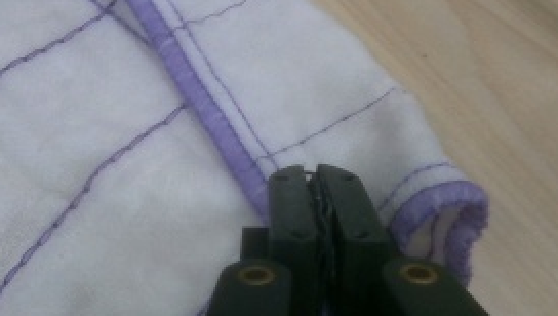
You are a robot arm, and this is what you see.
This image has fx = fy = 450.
Input: How far is the point at [509, 42] from where the picture was taken? Answer in a sentence.
Output: From the viewpoint of this photo, the point at [509, 42] is 13.8 cm away.
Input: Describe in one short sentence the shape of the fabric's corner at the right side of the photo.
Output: The corner is rounded and curls over on itself.
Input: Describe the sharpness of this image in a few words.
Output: Soft and slightly blurry
Input: Could you estimate how far the point at [431, 81] is from the camera? Answer in a sentence.
Output: Measured from the camera, the point at [431, 81] is 13.4 cm away.
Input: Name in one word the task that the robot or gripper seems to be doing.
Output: Folding
Input: Quick one: depth of the cloth at [42, 132]? Answer in a sentence.
Output: The cloth at [42, 132] has a depth from the camera of 13.0 cm.
Input: What depth does the camera see the point at [11, 195] at? Answer in a sentence.
Output: Seen from the camera, the point at [11, 195] lies at a depth of 12.3 cm.
